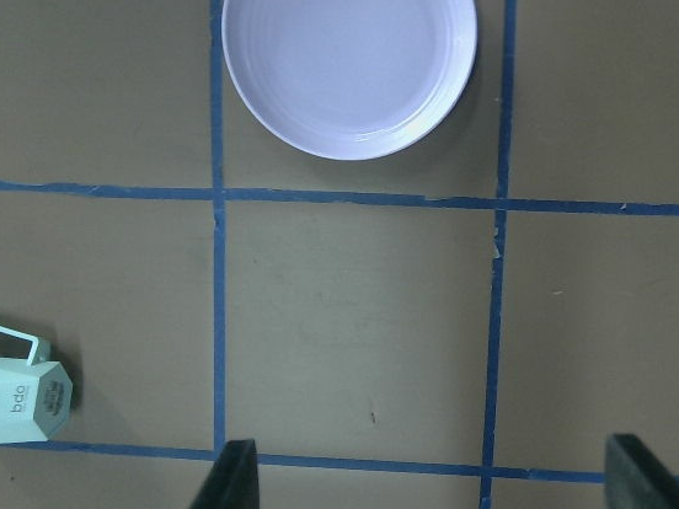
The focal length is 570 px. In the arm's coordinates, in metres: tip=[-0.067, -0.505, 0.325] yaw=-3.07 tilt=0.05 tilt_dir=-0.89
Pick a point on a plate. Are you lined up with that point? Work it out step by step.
Plate: at (348, 43)
Spot straight below the gripper: (413, 284)
Offset right in the picture: about -0.050 m
Offset up in the picture: about 0.204 m
Picture right, in the arm's axes = (cos(yaw), sin(yaw)) = (cos(-3.07), sin(-3.07)) = (-0.997, -0.072)
Picture up, in the arm's axes = (-sin(yaw), cos(yaw)) = (0.072, -0.997)
Move = offset right * picture right + offset up * picture up = -0.050 * (-0.997, -0.072) + 0.204 * (0.072, -0.997) = (0.065, -0.200) m
Goal = tip + move = (-0.067, -0.505) + (0.065, -0.200) = (-0.002, -0.705) m
Length of the move = sqrt(0.065^2 + (-0.200)^2) = 0.210 m
Lined up (within 0.02 m)? 0.210 >= 0.02, so no
